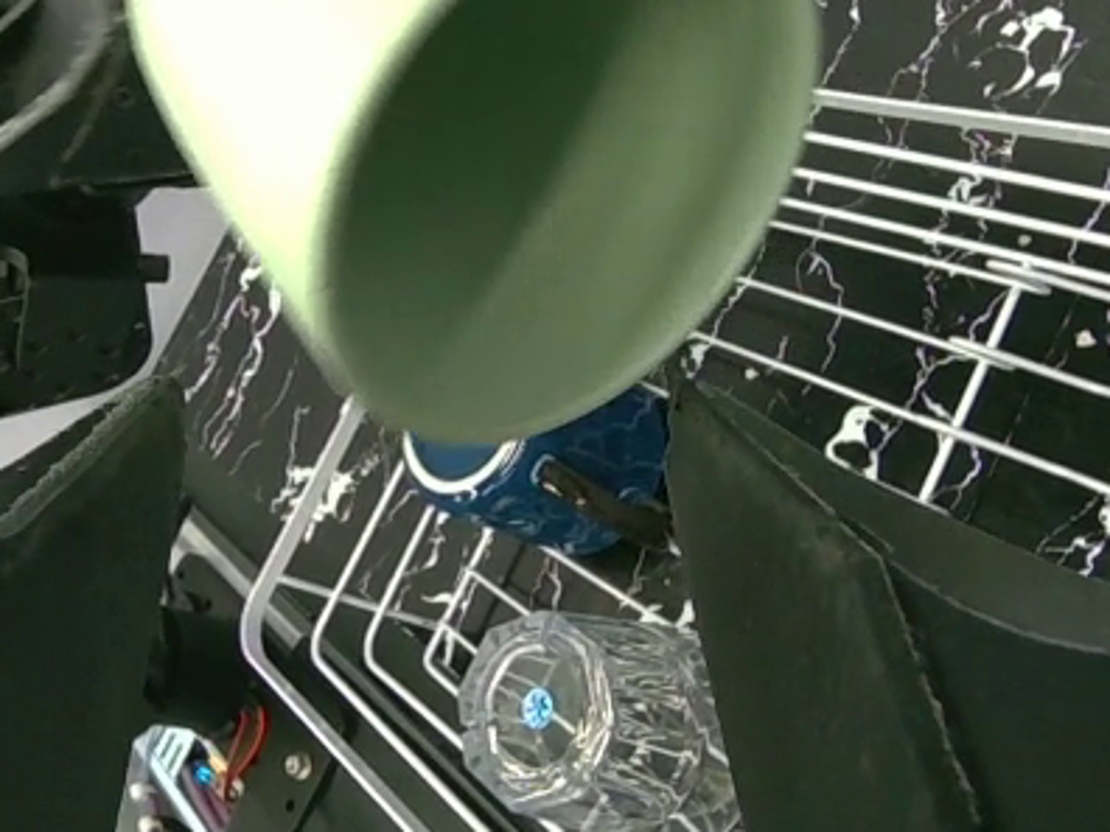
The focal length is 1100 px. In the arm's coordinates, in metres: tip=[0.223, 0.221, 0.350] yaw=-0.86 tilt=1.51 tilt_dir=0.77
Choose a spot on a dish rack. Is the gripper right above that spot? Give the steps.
Dish rack: at (1013, 315)
Going straight down, the gripper lands at: (1107, 763)
Gap right in the image: about 0.020 m (measured in the arm's xy plane; from this camera angle, the point appears left of the landing spot)
Gap up in the image: about 0.161 m
Image right, in the arm's axes = (cos(yaw), sin(yaw)) = (cos(-0.86), sin(-0.86)) = (0.652, -0.758)
Image up, in the arm's axes = (-sin(yaw), cos(yaw)) = (0.758, 0.652)
Move = gap right * image right + gap up * image up = 0.020 * (0.652, -0.758) + 0.161 * (0.758, 0.652) = (0.135, 0.090) m
Target = tip + move = (0.223, 0.221) + (0.135, 0.090) = (0.358, 0.311) m
Length of the move = sqrt(0.135^2 + 0.090^2) = 0.162 m
Lined up (within 0.02 m)? 0.162 >= 0.02, so no
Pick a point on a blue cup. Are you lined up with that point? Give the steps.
Blue cup: at (576, 488)
Going straight down, the gripper lands at: (1107, 763)
Gap right in the image: about -0.136 m
Gap up in the image: about 0.107 m
Image right, in the arm's axes = (cos(yaw), sin(yaw)) = (cos(-0.86), sin(-0.86)) = (0.652, -0.758)
Image up, in the arm's axes = (-sin(yaw), cos(yaw)) = (0.758, 0.652)
Move = gap right * image right + gap up * image up = -0.136 * (0.652, -0.758) + 0.107 * (0.758, 0.652) = (-0.008, 0.173) m
Target = tip + move = (0.223, 0.221) + (-0.008, 0.173) = (0.215, 0.394) m
Length of the move = sqrt((-0.008)^2 + 0.173^2) = 0.173 m
Lined up (within 0.02 m)? 0.173 >= 0.02, so no
